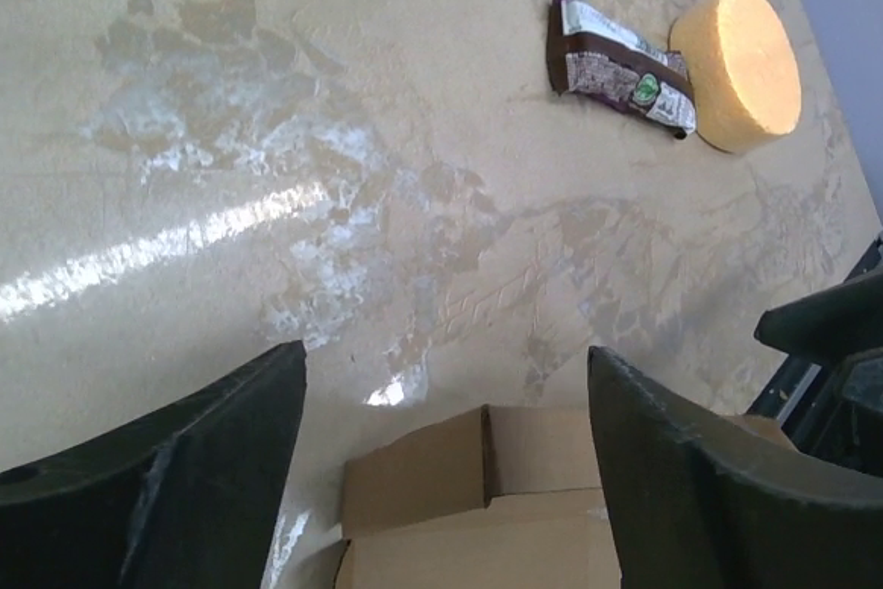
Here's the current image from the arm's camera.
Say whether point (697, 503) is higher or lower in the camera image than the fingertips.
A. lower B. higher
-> A.
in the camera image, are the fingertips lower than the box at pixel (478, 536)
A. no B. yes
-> A.
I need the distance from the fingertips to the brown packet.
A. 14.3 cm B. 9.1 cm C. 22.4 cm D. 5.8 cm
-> C.
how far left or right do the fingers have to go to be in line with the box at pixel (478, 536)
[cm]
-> Right by 0.9 cm.
